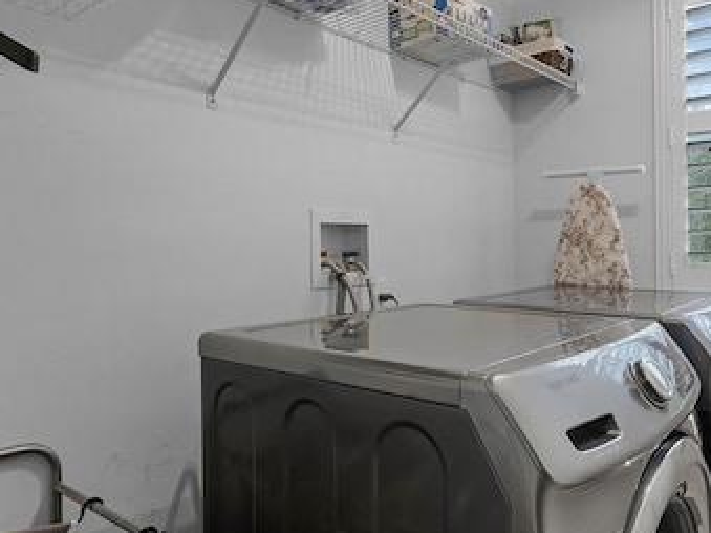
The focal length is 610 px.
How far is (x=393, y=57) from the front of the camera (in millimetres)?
2035

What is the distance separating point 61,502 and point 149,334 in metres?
0.36

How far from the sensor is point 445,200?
7.41 ft

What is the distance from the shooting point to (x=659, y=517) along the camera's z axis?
87cm

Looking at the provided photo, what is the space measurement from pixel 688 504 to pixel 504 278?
1.65 meters

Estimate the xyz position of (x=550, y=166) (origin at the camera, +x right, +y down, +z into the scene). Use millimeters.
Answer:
(848, -432, 2549)

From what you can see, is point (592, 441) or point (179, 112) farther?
point (179, 112)

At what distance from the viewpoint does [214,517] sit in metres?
1.25

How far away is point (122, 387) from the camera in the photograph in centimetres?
139

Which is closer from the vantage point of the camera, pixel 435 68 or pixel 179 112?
pixel 179 112

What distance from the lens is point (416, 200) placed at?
2.12 meters

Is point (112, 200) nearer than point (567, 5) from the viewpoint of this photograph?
Yes

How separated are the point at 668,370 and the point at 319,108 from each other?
119 centimetres

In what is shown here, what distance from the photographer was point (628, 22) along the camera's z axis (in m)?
2.33

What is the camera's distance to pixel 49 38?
1.27 meters

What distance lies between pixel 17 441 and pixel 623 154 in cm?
220

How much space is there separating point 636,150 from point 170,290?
1844mm

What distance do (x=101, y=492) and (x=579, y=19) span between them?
2385mm

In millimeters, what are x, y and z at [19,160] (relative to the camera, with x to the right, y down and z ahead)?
(-632, -206, 1235)

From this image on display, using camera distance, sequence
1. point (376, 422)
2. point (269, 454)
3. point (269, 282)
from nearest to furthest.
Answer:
point (376, 422) < point (269, 454) < point (269, 282)

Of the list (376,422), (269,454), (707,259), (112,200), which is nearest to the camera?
(376,422)

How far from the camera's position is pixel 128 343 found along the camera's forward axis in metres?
1.39

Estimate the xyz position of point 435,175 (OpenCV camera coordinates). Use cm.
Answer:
(30, -34, 221)
